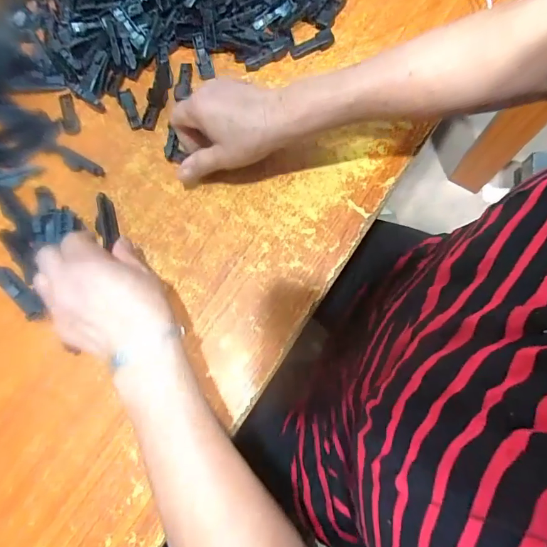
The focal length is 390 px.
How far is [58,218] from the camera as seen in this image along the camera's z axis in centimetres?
38.9

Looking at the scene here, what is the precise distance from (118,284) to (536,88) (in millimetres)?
346

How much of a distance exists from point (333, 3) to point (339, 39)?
4.5cm

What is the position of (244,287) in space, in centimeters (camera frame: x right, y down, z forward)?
(-2.8, 1.4, 38.1)

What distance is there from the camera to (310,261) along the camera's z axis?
0.39 metres

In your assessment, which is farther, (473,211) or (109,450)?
(473,211)

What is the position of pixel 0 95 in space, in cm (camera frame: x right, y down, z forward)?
(-30.6, -20.0, 44.0)

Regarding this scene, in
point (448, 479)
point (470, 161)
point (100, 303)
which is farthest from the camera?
point (470, 161)

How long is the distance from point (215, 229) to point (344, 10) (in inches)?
12.11

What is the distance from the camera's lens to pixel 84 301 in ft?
0.95

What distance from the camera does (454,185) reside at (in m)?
1.05

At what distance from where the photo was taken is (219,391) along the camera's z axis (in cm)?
35.6

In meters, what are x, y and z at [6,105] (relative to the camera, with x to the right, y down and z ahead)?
(-0.298, -0.188, 0.438)

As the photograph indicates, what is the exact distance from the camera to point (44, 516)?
336 mm

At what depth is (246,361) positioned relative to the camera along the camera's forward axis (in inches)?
14.27

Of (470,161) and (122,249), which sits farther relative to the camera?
(470,161)

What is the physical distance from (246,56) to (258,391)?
0.36 m

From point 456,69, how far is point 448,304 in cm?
18.5

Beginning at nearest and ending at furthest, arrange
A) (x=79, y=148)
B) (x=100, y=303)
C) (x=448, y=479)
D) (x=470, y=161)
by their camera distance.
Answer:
(x=448, y=479), (x=100, y=303), (x=79, y=148), (x=470, y=161)

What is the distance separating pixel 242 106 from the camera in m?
0.34

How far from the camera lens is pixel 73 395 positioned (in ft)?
1.19

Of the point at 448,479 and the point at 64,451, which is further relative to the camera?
the point at 64,451

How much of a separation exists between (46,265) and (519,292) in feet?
1.06
